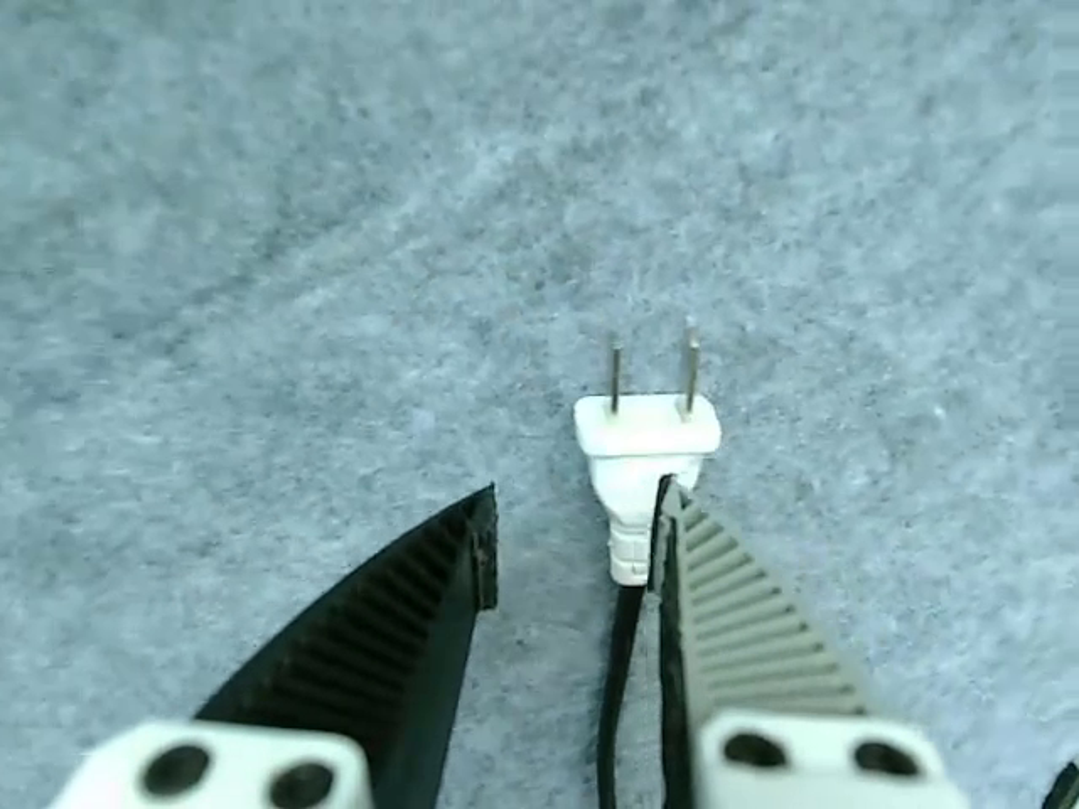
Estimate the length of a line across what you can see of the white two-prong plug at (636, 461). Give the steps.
True size: about 2.2 cm
Edges: (591, 473), (718, 442)
Size in the image = sqrt((718 - 591)^2 + (473 - 442)^2) = 131 px
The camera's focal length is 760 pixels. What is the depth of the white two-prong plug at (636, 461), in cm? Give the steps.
Depth = focal length * true size / size in the image = 760 * 2.2 / 131 = 12.8 cm
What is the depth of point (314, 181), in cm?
11.0
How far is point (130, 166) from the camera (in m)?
0.107
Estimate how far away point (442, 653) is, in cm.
10.1
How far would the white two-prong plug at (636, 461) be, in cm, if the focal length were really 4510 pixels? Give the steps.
Depth = focal length * true size / size in the image = 4510 * 2.2 / 131 = 75.7 cm
